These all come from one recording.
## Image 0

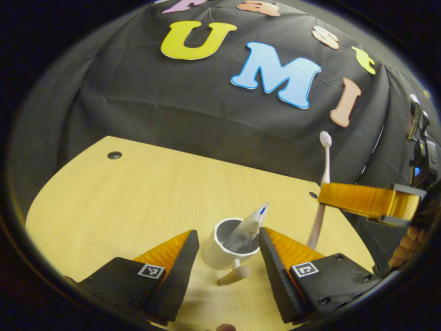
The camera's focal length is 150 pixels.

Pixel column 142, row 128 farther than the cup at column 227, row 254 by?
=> Around 417 mm.
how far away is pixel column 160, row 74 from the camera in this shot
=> Around 478 mm.
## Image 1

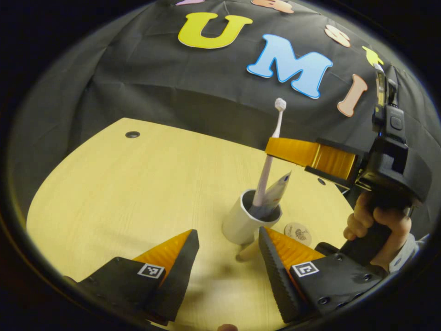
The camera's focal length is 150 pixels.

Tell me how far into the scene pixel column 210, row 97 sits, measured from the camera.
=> Around 589 mm.
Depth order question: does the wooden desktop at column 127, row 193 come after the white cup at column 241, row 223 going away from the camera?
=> Yes.
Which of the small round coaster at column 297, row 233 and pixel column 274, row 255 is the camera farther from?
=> The small round coaster at column 297, row 233.
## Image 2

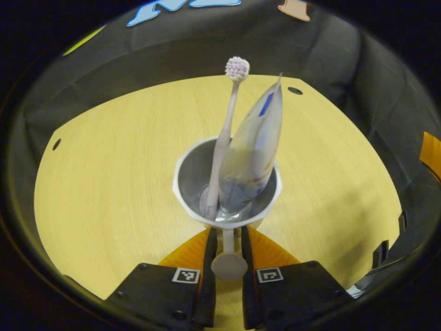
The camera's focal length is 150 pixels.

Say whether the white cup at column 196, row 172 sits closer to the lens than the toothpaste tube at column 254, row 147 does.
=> No.
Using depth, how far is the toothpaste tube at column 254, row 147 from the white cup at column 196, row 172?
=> Around 87 mm.
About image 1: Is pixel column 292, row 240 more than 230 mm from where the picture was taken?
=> No.
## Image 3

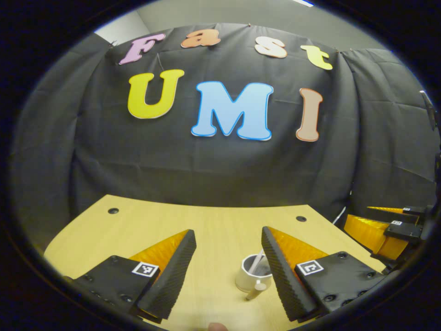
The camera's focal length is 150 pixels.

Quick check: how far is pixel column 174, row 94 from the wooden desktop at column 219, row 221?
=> Around 705 mm.
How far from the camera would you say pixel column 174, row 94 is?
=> Around 618 mm.
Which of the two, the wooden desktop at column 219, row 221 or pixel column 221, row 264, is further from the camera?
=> The wooden desktop at column 219, row 221.
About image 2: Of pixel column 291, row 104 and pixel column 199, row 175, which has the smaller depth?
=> Pixel column 199, row 175.
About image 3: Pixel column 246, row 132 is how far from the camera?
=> Around 669 mm.
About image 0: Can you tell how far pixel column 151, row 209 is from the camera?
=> Around 330 mm.
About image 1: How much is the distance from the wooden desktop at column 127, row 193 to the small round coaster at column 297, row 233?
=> Around 475 mm.
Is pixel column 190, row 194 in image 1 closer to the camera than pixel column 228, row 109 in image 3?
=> Yes.
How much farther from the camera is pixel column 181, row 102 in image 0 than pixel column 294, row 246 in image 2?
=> 389 mm.
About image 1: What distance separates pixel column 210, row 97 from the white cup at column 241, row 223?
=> Around 584 mm.
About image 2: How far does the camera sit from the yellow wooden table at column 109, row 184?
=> Around 220 mm.
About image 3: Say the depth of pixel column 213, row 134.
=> Around 670 mm.
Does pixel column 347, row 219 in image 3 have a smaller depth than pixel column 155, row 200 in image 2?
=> No.
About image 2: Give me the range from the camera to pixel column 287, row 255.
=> Around 79 mm.
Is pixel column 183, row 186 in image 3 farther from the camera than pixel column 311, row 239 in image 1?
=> Yes.
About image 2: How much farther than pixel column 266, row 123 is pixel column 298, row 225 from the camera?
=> Around 127 mm.
